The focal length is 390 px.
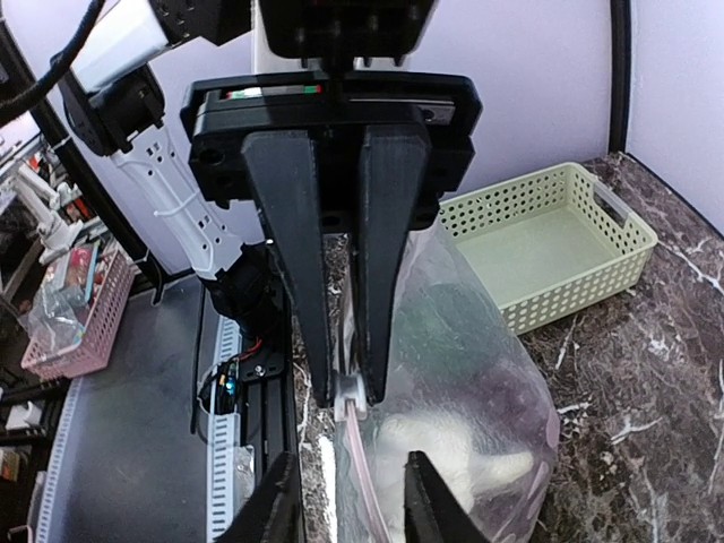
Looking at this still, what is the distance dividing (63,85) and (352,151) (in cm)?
35.0

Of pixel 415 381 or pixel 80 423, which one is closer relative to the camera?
pixel 415 381

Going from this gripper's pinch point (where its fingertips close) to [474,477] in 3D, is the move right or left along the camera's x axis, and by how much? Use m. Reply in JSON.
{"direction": "right", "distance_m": 0.070}

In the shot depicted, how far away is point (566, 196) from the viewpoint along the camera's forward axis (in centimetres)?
55.7

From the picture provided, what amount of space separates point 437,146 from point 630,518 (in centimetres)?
39.6

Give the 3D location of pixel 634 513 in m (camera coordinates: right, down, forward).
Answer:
(0.279, 0.237, 0.259)

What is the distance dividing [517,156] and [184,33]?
2.135ft

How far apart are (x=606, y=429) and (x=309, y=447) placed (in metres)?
0.340

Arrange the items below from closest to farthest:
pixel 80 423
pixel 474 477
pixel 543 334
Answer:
1. pixel 474 477
2. pixel 543 334
3. pixel 80 423

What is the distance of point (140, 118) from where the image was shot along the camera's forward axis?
0.347 meters

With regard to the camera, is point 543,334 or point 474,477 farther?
point 543,334

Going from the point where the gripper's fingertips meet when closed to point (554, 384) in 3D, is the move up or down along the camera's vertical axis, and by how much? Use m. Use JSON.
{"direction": "down", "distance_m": 0.076}

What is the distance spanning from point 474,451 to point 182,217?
37.7 cm

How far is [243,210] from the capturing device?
0.695 m

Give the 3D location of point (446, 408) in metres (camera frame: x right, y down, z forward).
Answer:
(0.055, 0.080, 0.212)

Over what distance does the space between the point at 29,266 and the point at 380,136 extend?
412.8 cm

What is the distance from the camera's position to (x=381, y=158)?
0.339 ft

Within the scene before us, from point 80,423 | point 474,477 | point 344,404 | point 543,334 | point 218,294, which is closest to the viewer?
point 344,404

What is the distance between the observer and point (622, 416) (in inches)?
13.07

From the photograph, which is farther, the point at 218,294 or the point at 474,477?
the point at 218,294

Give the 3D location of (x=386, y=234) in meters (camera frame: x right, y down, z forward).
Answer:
(0.009, -0.010, 0.104)

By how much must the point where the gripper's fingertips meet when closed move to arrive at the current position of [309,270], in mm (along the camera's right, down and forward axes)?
(-11, -52, 8)

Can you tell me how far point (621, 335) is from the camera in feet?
1.298

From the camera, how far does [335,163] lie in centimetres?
12.4

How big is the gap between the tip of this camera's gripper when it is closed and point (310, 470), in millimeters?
360

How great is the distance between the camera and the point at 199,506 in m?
0.396

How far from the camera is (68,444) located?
514 mm
